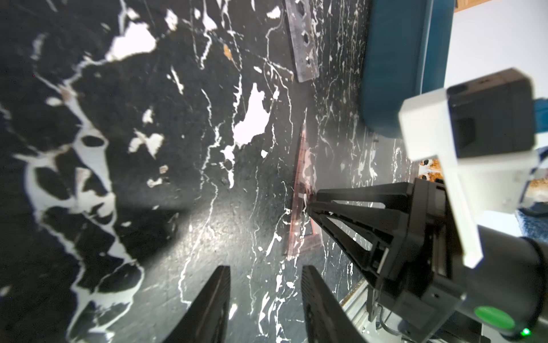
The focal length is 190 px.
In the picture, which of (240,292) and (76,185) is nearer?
(76,185)

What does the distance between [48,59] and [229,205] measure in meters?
0.100

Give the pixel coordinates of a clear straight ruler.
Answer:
(302, 44)

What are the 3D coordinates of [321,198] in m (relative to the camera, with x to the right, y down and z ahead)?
(0.055, 0.030, 0.196)

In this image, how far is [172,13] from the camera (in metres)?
0.094

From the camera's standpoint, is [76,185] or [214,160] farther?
[214,160]

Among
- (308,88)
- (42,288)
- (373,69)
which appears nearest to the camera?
(42,288)

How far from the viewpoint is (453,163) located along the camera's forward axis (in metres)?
0.108

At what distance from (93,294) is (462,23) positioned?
85.0 centimetres

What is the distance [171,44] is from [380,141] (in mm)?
324

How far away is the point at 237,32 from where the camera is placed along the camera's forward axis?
4.69 inches

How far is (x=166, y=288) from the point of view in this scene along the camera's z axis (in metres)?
0.106

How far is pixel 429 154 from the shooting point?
0.370 ft

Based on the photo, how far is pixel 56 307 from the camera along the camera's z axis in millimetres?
77

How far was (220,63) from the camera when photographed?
0.373 ft

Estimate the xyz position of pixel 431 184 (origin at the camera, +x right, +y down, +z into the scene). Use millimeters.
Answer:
(146, 14, 170)

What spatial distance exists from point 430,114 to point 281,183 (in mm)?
104

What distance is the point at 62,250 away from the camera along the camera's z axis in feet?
0.251
